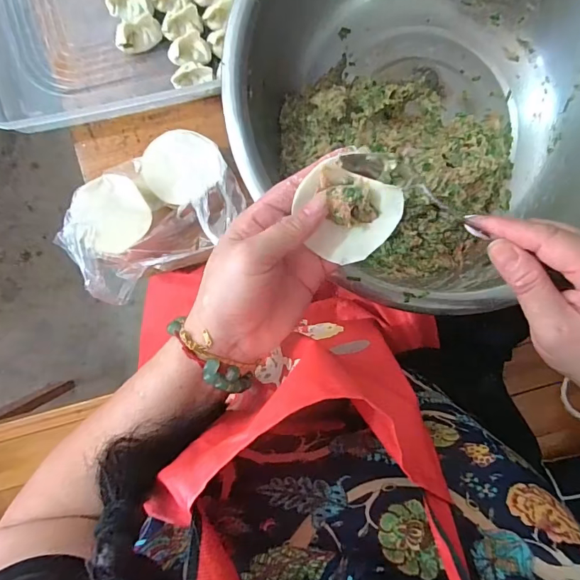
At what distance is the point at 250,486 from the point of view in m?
0.23

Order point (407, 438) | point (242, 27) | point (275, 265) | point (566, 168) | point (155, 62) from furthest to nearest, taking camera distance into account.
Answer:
point (155, 62) → point (566, 168) → point (242, 27) → point (275, 265) → point (407, 438)

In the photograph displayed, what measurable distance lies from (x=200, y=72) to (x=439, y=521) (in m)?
0.47

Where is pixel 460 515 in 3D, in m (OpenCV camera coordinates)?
(0.092, 0.120, 0.215)

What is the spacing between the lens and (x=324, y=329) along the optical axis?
0.41 metres

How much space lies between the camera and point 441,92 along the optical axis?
466 mm

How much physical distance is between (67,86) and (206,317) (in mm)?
388

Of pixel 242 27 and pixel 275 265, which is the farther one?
pixel 242 27

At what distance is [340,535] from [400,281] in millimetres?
242

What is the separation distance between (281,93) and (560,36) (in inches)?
11.77

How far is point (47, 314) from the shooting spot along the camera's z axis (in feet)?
3.44

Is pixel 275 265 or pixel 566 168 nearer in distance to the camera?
pixel 275 265

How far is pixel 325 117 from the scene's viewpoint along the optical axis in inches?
15.87

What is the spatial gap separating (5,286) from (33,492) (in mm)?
877

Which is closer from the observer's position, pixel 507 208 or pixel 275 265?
pixel 275 265

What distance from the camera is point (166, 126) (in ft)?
1.60

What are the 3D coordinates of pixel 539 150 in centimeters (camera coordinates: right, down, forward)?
(29.1, -16.2, 44.9)

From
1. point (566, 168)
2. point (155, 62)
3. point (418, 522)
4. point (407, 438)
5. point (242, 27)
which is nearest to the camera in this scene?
point (418, 522)

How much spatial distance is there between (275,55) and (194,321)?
27.9cm

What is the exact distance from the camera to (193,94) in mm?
473

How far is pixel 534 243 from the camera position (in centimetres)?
21.6

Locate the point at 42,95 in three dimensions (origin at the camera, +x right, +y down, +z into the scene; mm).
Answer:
(-268, -217, 502)

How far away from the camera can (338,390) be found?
0.20 m
